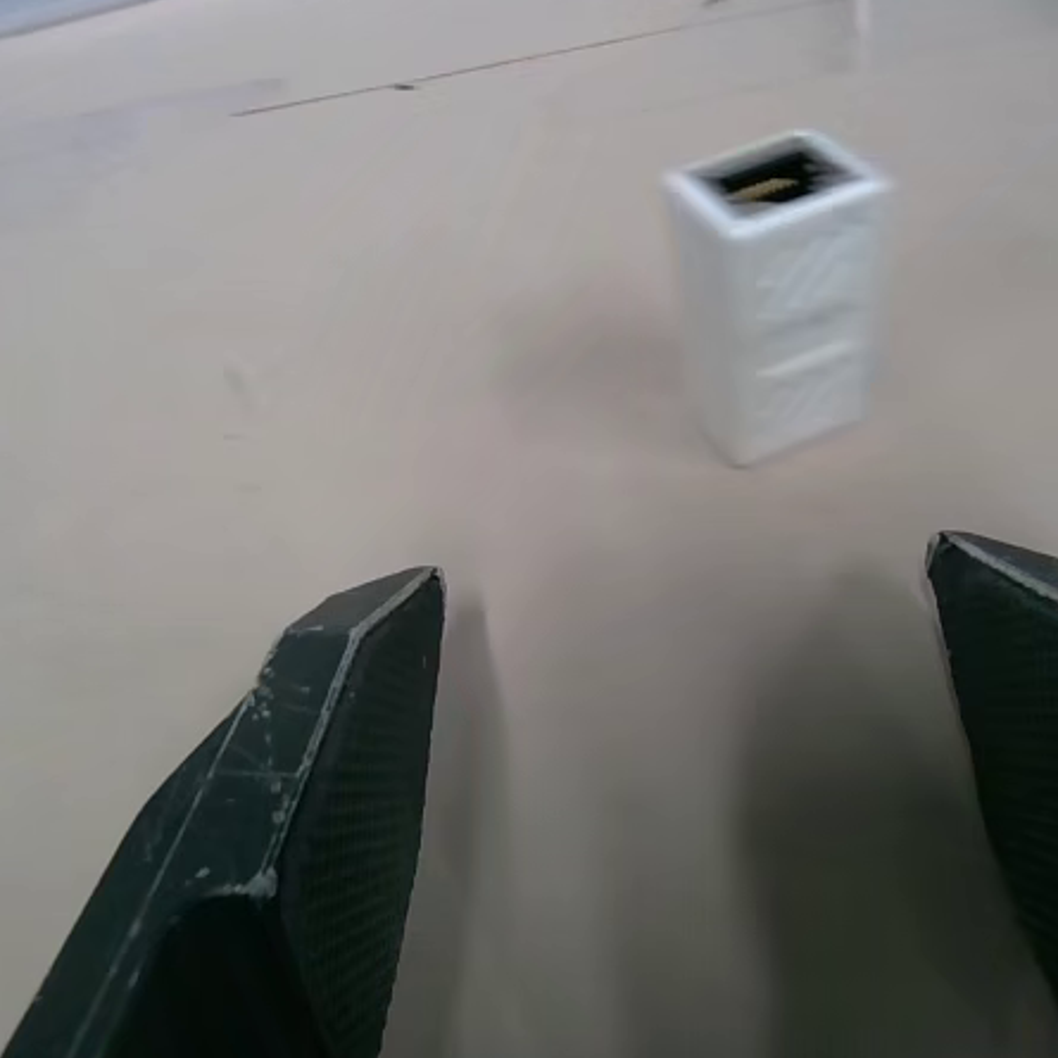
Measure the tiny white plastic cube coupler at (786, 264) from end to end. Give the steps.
Physical span ≈ 3.8 cm
Edge pixels: (773, 139), (805, 442)
Span in the image = √((805 − 773)² + (442 − 139)²) = 305 px
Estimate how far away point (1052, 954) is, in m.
0.073
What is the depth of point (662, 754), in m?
0.100
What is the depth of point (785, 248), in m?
0.104
